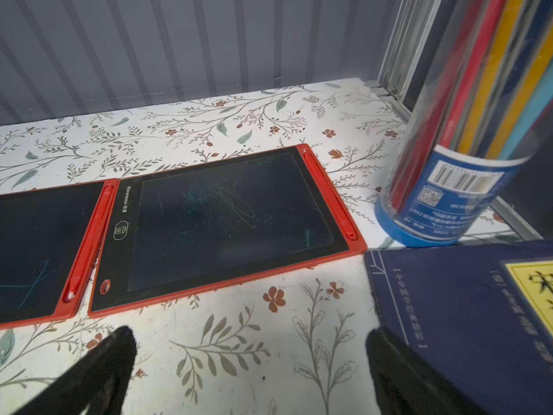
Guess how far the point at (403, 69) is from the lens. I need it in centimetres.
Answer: 40.9 centimetres from the camera.
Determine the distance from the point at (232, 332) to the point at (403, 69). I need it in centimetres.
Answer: Just about 44.9 centimetres.
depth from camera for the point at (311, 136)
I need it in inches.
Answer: 11.9 inches or so.
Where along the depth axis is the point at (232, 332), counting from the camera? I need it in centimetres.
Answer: Somewhere near 16.0 centimetres.
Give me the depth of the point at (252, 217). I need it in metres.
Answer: Depth: 0.216 metres.
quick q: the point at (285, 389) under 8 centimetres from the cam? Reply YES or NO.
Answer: NO
